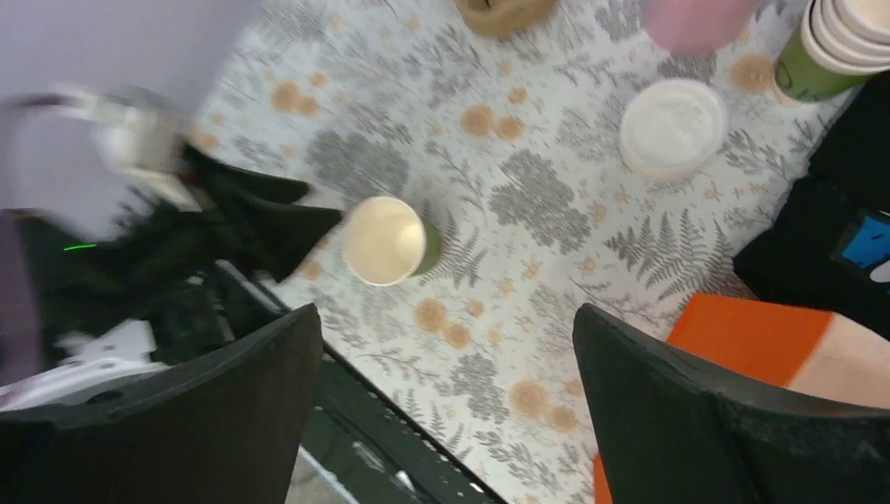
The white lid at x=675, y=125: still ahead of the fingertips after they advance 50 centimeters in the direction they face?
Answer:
nope
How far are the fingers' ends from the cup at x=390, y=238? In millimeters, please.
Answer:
approx. 318 millimeters
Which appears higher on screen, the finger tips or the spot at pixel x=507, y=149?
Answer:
the spot at pixel x=507, y=149
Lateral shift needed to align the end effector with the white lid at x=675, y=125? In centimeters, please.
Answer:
21.9 centimeters right
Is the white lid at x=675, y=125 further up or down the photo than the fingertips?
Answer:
up
